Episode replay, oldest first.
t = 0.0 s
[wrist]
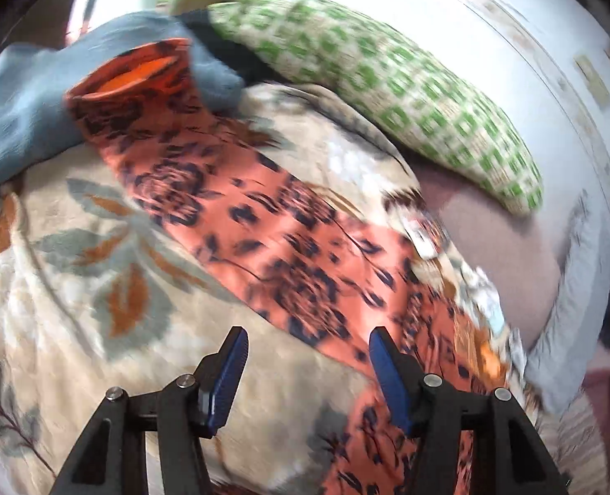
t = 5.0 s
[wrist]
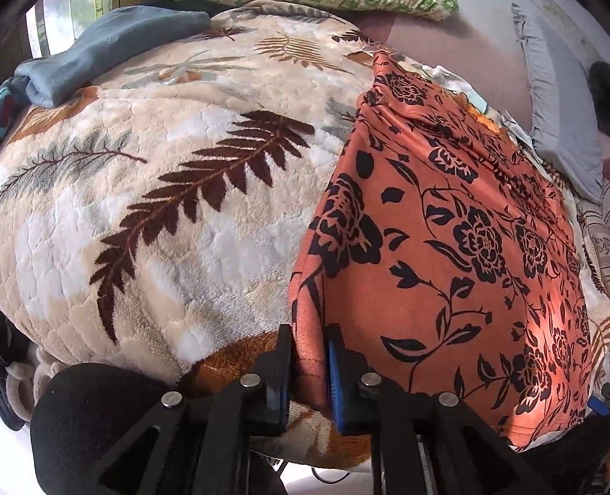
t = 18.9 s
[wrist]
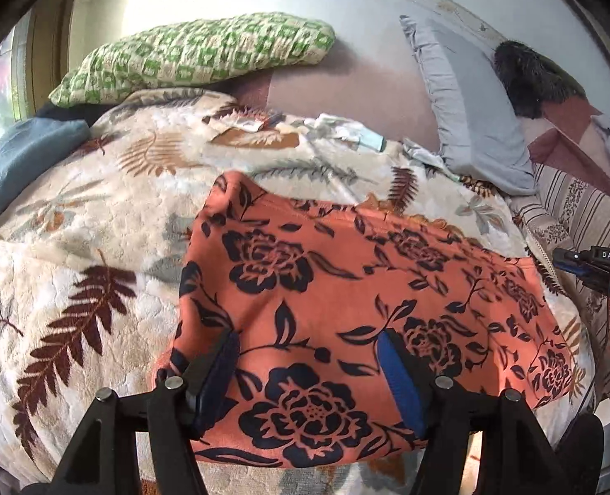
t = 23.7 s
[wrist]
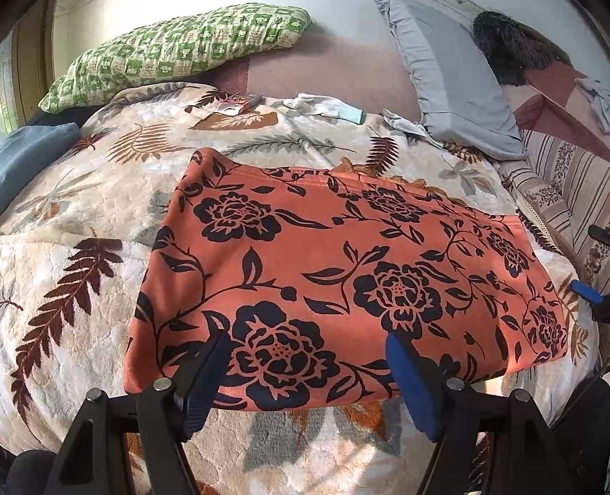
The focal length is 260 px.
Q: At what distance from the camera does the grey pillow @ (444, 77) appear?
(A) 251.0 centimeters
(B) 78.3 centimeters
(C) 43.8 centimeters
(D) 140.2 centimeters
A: C
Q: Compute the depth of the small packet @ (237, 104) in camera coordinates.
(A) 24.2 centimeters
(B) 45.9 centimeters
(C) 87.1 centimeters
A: B
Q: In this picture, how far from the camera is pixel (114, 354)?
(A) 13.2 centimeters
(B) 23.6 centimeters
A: A
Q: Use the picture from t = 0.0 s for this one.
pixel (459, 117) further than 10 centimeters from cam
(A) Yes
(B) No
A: A
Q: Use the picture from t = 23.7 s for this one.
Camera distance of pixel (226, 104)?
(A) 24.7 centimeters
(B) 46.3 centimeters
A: B
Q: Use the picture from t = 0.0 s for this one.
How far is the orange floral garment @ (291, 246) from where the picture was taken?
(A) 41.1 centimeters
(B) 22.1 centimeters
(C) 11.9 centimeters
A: B
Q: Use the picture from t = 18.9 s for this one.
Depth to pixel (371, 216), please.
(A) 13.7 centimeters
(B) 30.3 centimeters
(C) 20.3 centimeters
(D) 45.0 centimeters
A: B
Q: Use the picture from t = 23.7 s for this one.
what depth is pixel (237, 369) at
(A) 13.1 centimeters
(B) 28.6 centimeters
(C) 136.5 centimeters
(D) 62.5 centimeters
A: A
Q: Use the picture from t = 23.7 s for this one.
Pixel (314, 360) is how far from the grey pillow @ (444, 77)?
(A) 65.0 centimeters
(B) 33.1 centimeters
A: A
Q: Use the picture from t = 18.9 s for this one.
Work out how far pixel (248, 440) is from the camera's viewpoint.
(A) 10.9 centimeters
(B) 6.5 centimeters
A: A
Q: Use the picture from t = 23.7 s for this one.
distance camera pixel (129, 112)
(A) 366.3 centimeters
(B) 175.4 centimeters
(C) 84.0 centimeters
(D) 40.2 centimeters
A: D
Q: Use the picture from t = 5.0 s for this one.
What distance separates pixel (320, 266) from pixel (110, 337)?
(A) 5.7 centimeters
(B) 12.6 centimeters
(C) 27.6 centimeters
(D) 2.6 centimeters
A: B
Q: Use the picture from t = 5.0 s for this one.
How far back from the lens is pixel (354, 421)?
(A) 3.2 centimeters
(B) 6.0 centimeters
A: B
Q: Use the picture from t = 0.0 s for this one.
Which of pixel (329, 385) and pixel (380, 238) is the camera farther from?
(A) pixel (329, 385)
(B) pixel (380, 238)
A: B
